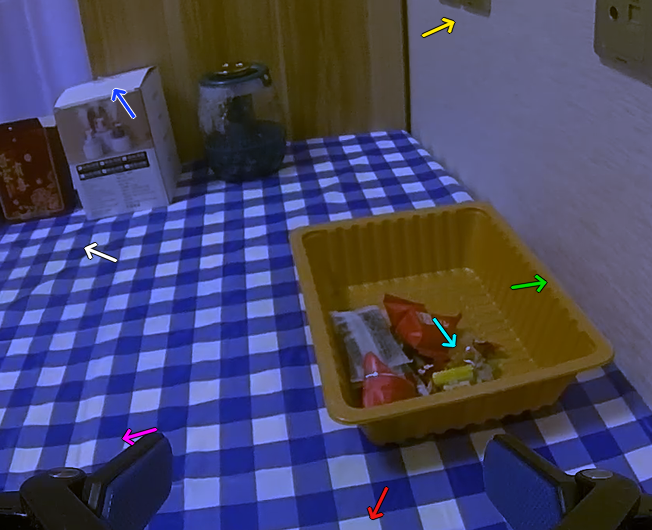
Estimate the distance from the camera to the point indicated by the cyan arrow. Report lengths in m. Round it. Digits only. 0.50
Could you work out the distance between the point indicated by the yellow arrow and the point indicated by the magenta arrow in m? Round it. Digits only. 0.64
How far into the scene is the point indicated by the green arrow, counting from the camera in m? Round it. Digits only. 0.48
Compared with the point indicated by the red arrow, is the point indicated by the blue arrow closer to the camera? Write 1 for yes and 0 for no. 0
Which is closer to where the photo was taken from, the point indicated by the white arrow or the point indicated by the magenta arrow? point indicated by the magenta arrow
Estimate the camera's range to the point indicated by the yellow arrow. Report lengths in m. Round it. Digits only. 0.72
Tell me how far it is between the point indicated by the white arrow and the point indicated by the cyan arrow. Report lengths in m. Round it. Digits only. 0.51
